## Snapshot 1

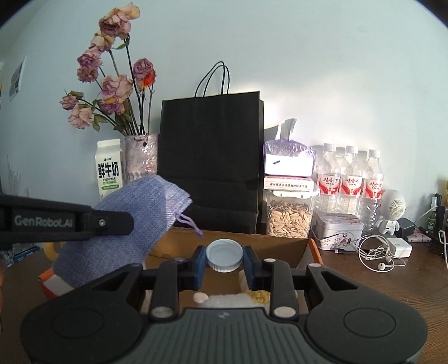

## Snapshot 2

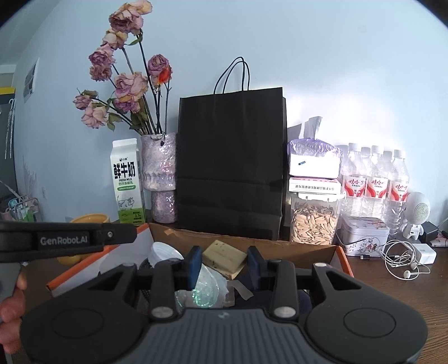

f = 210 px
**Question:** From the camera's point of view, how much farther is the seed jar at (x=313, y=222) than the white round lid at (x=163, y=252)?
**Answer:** Approximately 18.3 centimeters.

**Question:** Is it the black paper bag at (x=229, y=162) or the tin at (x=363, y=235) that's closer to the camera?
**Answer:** It's the tin.

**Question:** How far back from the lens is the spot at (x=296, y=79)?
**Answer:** 43.0 centimeters from the camera.

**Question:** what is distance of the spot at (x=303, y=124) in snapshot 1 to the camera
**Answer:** It's roughly 48.2 centimeters from the lens.

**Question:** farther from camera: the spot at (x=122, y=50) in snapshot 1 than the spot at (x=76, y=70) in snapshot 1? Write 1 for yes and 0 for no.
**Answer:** 0

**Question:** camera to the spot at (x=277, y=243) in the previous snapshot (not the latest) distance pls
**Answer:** 32.1 centimeters.

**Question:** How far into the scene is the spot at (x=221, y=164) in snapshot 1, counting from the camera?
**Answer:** 45.9 centimeters from the camera.

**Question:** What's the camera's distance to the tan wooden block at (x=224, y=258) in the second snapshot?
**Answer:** Roughly 13.9 centimeters.

